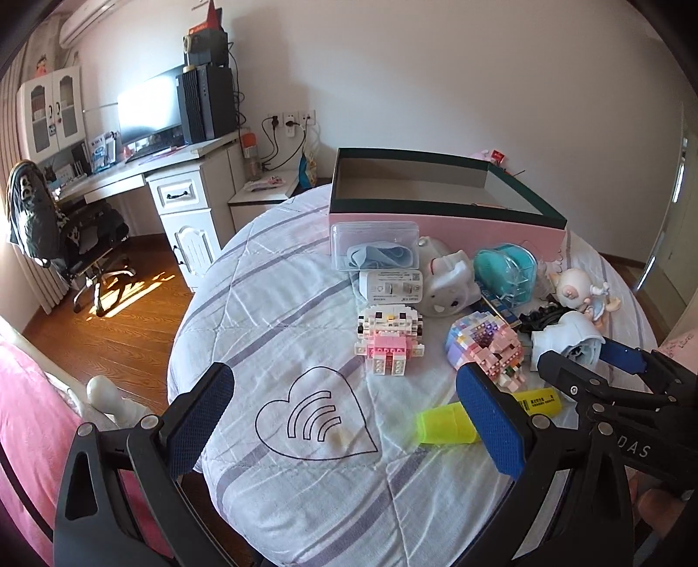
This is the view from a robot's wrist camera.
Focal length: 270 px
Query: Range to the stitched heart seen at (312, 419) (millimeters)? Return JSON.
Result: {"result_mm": 137}
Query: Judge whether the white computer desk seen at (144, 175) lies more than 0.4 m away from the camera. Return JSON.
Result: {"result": true}
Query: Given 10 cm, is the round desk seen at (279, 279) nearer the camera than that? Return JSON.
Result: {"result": false}
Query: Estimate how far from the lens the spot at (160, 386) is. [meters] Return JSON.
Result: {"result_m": 0.860}
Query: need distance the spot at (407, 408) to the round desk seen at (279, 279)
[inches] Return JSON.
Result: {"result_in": 5.9}
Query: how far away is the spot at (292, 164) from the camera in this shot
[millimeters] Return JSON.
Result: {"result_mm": 1328}
